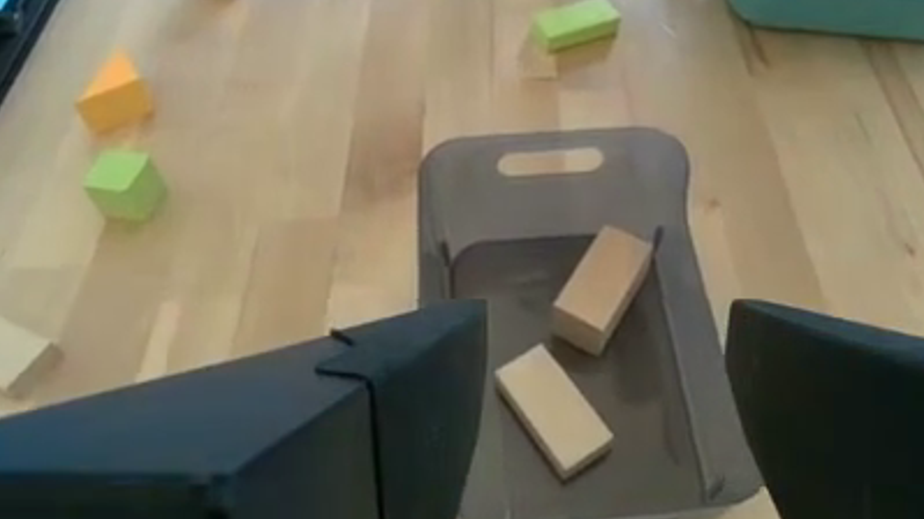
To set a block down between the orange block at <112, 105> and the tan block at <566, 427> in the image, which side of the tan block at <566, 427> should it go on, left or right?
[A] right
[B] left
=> [B]
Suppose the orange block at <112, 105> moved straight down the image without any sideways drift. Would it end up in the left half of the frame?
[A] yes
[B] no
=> [A]
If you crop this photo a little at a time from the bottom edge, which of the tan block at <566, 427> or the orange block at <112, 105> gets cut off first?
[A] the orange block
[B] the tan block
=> [B]
